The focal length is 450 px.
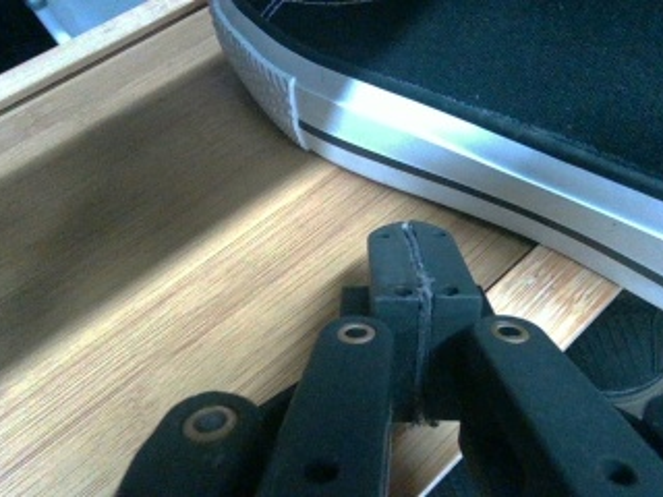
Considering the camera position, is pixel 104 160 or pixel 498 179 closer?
pixel 498 179

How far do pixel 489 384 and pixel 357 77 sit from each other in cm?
8.5

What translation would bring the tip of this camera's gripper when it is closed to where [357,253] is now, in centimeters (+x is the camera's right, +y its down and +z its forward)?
(-1.1, -0.6, 1.0)

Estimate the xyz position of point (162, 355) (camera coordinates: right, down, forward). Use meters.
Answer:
(-0.042, 0.027, 0.117)

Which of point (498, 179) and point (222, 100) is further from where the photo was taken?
point (222, 100)

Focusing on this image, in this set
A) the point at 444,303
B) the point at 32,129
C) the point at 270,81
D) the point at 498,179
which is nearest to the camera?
the point at 444,303

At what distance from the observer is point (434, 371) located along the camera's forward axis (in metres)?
0.08

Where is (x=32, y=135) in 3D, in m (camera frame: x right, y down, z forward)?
(-0.114, -0.043, 0.181)

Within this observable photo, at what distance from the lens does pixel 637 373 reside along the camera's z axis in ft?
0.66

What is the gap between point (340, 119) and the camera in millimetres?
125

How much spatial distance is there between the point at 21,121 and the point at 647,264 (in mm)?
221

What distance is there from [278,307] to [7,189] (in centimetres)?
11.6

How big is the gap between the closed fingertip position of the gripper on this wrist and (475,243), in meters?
0.02

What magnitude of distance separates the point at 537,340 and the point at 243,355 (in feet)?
0.23

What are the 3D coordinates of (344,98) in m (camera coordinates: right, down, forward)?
(0.004, -0.040, 0.120)

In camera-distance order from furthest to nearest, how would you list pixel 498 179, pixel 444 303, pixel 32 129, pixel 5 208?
pixel 32 129 > pixel 5 208 > pixel 498 179 > pixel 444 303

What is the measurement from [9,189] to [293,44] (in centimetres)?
11.5

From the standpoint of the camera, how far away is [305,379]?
0.204 feet

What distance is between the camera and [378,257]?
3.50 inches

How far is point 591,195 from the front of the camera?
0.09 meters

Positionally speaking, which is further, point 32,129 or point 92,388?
point 32,129

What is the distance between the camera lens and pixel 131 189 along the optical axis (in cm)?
15.3

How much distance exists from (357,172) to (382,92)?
0.03 m

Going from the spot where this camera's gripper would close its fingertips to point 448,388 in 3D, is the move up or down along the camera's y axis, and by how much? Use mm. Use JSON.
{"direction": "down", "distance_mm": 18}

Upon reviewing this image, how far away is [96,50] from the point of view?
20.1 cm

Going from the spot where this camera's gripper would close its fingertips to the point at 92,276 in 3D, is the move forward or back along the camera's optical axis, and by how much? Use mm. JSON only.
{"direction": "forward", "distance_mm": 23}

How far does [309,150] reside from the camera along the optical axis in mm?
147
